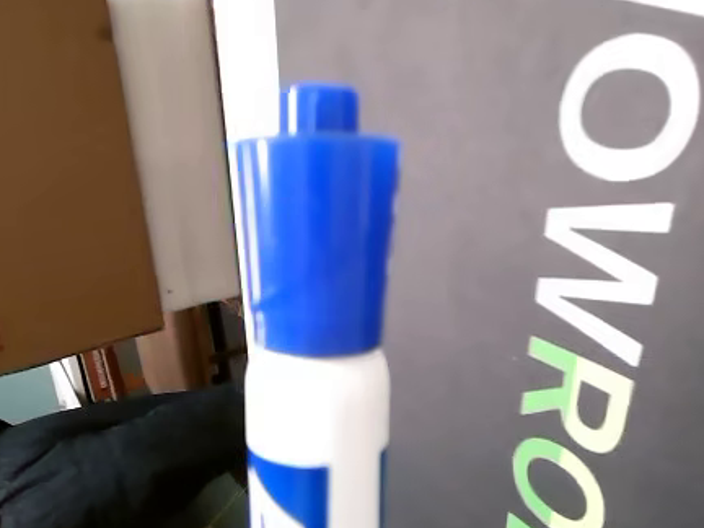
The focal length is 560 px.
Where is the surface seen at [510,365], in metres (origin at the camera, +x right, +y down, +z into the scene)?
(0.060, 0.039, 0.214)

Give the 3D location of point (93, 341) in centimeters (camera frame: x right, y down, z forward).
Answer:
(-29.5, 8.8, 63.7)

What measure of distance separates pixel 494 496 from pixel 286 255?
0.681ft

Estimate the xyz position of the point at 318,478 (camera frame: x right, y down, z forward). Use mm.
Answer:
(-4, 28, 71)

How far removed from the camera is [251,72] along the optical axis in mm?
327

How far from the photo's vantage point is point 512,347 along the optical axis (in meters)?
0.212

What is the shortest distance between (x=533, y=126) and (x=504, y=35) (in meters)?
0.031

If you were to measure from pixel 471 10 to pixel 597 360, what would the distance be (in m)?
0.123

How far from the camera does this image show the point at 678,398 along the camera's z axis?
0.164 m

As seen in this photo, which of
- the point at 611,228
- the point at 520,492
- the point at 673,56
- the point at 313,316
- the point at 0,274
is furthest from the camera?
the point at 0,274

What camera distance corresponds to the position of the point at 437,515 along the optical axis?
273mm

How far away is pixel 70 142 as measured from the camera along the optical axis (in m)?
0.562

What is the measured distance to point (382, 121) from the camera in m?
0.247

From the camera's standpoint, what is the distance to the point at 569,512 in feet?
0.670

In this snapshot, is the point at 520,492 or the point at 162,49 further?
the point at 162,49

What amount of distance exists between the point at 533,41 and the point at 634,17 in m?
0.032

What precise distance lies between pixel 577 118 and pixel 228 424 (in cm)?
93.3

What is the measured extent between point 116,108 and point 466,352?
48.8 centimetres

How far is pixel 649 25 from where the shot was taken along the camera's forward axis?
153mm

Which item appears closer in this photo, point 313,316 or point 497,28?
point 313,316

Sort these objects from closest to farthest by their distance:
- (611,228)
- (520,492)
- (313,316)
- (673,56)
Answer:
1. (313,316)
2. (673,56)
3. (611,228)
4. (520,492)

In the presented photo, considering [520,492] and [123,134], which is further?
[123,134]

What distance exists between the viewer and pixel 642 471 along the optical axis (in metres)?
0.178
